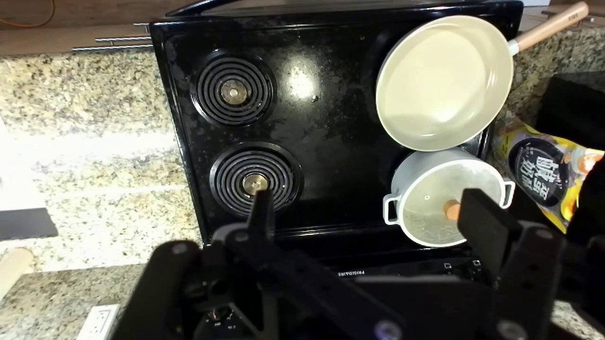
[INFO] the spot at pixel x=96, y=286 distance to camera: 95.9 centimeters
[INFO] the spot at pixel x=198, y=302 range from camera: 10.9 centimeters
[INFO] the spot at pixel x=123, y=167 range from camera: 87.7 centimeters
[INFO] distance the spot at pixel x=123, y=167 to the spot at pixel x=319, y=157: 49.5 centimeters
